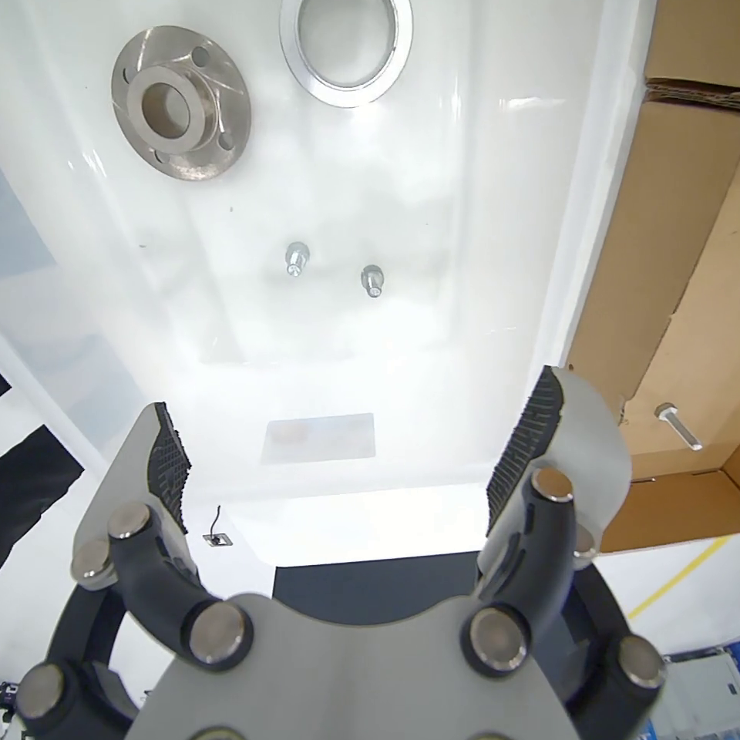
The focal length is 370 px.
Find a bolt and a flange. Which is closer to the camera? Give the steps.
Bolt: pixel (676, 425), depth: about 27.2 cm
Flange: pixel (179, 118), depth: about 14.5 cm
Depths: 14.5 < 27.2
Closer: flange
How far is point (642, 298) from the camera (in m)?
0.170
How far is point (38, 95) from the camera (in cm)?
14.8
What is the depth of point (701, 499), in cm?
32.7
